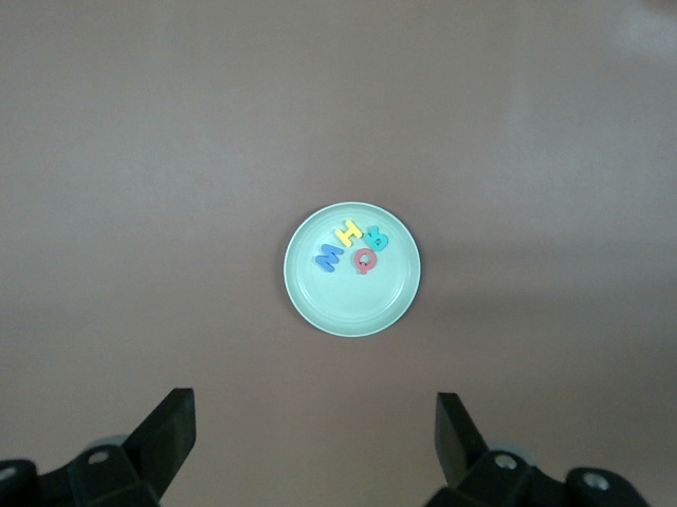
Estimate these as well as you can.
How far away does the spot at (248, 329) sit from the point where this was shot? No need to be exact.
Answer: 63 centimetres.
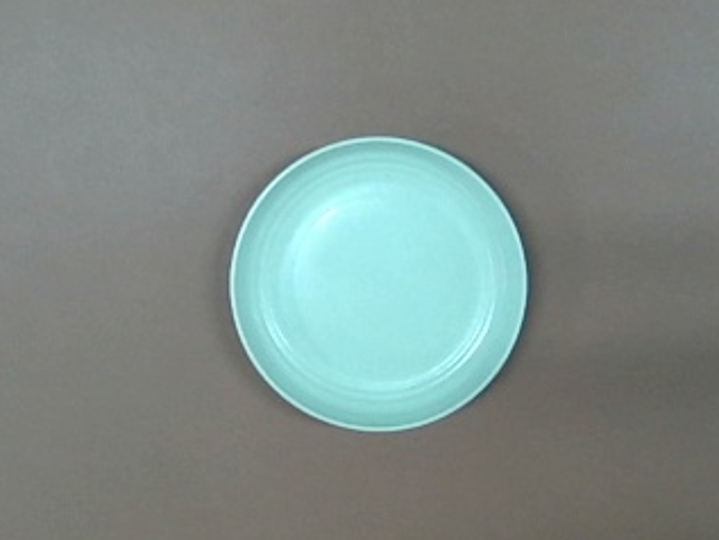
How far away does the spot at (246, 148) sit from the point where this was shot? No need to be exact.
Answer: 61 centimetres.
